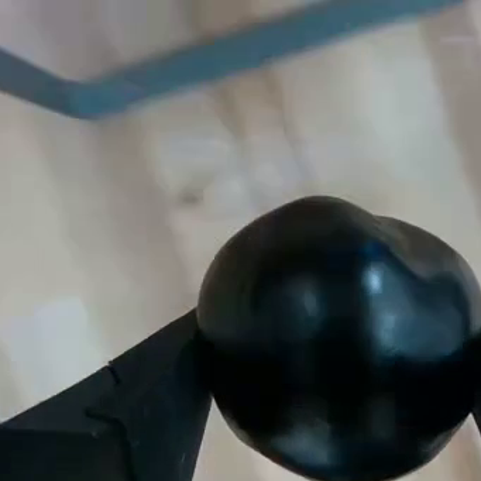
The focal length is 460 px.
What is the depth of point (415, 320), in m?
0.078
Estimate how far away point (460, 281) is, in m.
0.086
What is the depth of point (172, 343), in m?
0.083
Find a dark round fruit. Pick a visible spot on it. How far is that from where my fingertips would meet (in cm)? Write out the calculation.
Where the fingertips would meet: pixel (347, 331), depth ≈ 10.9 cm
Dark round fruit: pixel (343, 309), depth ≈ 7.6 cm
Ahead = object depth − fingertip depth = 7.6 − 10.9 = -3.3 cm
Right of the fingertips ≈ -0.4 cm
Down from the fingertips ≈ -0.9 cm
Straight-line distance = √(ahead² + right² + down²) = √((-3.3)² + (-0.4)² + (-0.9)²) = 3.4 cm
